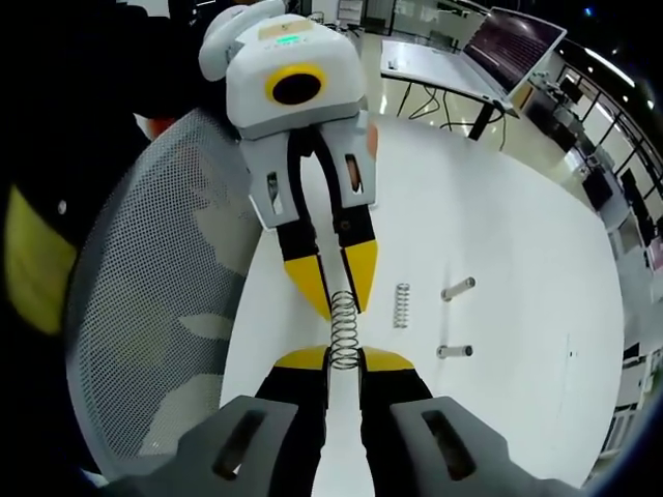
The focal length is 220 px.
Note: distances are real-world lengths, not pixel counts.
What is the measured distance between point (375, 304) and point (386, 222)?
11.6cm

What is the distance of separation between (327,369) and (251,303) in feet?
0.595

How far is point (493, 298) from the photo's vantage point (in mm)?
254

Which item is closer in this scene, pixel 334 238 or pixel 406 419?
pixel 406 419

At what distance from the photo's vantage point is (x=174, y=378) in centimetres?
16.7

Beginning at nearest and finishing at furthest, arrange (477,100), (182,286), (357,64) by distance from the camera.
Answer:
(357,64), (182,286), (477,100)

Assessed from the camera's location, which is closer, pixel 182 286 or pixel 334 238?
pixel 182 286

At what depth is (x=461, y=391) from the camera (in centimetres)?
20.1

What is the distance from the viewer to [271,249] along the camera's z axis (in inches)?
10.72

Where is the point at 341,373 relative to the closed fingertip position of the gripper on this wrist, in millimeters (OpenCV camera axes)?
(-2, 69, 88)

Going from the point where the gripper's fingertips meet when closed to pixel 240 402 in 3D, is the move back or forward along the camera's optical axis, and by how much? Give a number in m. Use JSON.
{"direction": "back", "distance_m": 0.071}

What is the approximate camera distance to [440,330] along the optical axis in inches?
9.29

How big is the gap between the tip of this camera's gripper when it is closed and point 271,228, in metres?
0.090

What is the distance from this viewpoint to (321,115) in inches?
4.39

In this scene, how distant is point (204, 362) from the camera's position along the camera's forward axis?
8.35 inches

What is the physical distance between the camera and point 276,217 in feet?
0.422

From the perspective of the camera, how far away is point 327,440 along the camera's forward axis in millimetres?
177

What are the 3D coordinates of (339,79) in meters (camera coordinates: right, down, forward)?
(0.000, -0.081, 0.079)

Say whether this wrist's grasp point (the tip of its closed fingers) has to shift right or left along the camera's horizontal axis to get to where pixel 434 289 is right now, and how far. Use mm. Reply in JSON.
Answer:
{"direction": "right", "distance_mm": 116}

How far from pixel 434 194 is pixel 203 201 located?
33.2cm

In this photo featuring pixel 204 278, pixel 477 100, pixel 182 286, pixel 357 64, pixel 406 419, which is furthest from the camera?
pixel 477 100

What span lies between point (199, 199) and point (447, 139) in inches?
19.04

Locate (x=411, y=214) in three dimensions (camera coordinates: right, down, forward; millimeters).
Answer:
(104, -55, 304)

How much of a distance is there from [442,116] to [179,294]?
2303mm

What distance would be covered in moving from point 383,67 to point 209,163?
32.6 centimetres

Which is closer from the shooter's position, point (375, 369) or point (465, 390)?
point (375, 369)

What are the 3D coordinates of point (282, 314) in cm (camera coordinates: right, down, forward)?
(-6.6, 7.0, 23.8)
